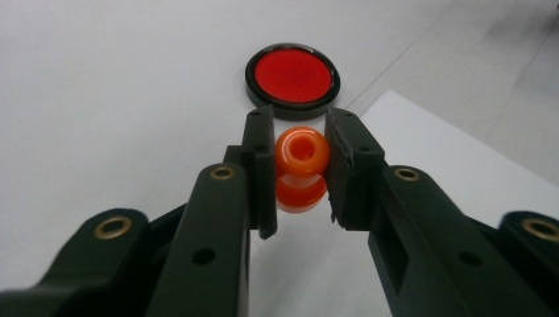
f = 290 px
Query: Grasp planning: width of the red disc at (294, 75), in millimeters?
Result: ~55mm
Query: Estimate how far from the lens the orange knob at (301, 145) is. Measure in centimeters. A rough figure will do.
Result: ~11cm
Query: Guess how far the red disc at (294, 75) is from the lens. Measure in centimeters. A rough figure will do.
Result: ~21cm
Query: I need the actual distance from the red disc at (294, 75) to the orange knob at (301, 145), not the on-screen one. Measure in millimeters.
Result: ~115mm
